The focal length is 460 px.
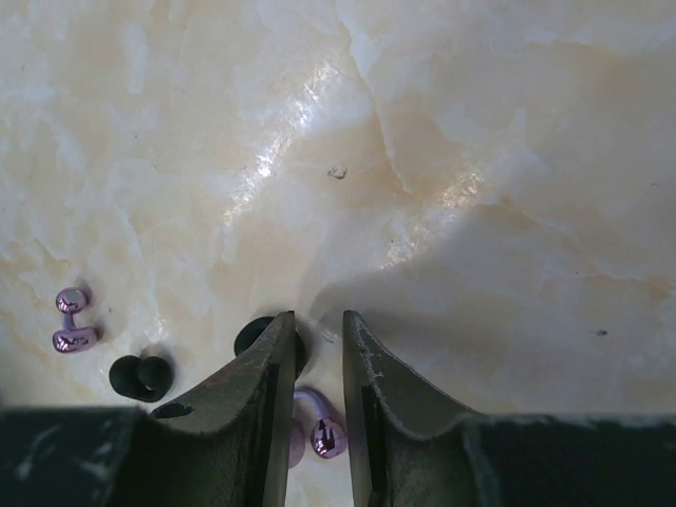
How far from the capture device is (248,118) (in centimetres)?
15.6

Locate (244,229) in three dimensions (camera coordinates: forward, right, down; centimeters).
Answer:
(16.5, -3.4, -0.9)

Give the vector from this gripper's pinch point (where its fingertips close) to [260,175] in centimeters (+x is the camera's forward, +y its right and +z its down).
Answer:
(1.0, -2.1, -4.8)

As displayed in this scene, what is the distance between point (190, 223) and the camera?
17.6cm

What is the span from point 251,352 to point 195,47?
115mm

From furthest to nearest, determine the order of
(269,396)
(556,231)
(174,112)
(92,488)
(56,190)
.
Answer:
1. (56,190)
2. (174,112)
3. (556,231)
4. (269,396)
5. (92,488)

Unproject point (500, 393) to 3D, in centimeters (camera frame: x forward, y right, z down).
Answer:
(13.5, 4.8, 4.1)

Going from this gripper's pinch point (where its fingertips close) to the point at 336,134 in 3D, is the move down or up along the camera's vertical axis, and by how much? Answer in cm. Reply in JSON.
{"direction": "up", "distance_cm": 5.9}

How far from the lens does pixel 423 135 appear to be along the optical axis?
132 millimetres

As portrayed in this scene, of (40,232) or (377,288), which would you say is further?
(40,232)

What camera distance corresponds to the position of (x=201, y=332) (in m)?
0.183

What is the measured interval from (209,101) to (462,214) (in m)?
0.097

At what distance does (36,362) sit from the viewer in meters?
0.240

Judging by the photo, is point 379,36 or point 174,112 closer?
point 379,36

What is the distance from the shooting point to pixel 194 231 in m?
0.175

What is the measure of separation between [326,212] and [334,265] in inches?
0.69

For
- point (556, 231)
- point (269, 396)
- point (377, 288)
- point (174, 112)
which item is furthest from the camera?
point (174, 112)

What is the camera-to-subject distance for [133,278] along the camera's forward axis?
19.5 centimetres

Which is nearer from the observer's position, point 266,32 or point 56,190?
point 266,32

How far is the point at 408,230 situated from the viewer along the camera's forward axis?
0.139m

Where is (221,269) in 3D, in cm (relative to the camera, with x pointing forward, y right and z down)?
(17.3, -4.4, 0.6)

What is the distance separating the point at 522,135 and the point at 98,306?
190mm

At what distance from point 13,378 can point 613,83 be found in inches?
12.21

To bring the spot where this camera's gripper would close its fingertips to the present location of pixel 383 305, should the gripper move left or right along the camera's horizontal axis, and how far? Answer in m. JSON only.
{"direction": "right", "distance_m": 0.021}

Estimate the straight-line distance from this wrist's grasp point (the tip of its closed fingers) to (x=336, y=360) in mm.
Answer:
19

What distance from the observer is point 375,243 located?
0.472 feet

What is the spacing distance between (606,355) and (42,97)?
239mm
